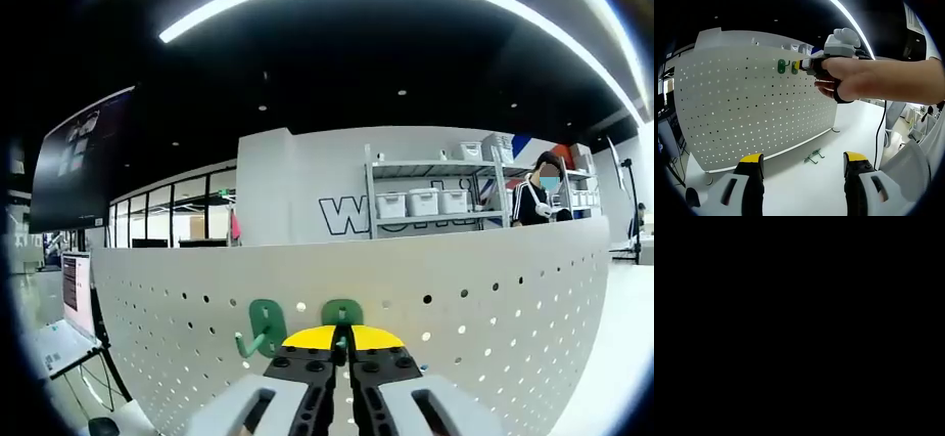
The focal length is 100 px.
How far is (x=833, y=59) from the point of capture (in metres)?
0.15

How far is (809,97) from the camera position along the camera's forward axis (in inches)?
14.48

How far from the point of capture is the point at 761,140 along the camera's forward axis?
277 millimetres

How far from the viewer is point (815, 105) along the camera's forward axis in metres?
0.40

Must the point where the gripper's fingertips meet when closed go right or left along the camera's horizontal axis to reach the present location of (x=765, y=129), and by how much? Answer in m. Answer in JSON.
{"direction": "left", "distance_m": 0.115}

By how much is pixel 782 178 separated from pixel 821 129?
0.33 m

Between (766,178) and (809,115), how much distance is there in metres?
0.29

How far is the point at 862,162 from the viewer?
0.07m

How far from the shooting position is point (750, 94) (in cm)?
22.1

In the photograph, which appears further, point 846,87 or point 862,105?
point 862,105

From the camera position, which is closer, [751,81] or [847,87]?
[847,87]

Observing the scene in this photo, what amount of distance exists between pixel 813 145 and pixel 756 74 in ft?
1.20

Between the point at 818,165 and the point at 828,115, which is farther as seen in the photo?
the point at 828,115

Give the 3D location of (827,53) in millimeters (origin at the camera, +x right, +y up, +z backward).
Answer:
(50, 114, -164)

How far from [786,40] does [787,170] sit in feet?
10.89

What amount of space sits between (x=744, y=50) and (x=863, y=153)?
22.78 inches

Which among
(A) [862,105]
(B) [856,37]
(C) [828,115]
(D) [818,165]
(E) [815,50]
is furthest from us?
(E) [815,50]

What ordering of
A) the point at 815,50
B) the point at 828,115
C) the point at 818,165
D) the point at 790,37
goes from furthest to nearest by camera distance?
the point at 815,50 → the point at 790,37 → the point at 828,115 → the point at 818,165

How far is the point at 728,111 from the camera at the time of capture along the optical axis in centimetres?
19.0

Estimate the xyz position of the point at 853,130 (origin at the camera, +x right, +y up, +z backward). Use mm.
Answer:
(339, -135, -557)

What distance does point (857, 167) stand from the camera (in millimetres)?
64

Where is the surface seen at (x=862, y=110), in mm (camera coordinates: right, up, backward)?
(747, -6, -1025)

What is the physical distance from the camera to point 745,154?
0.25 m

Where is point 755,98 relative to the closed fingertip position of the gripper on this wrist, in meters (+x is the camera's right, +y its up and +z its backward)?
(-0.125, 0.082, -0.109)

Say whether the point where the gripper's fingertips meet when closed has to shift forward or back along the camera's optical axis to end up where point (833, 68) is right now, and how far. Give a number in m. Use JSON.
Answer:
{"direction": "forward", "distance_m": 0.019}

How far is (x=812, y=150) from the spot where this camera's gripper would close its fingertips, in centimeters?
28.8

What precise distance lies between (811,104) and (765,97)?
0.638ft
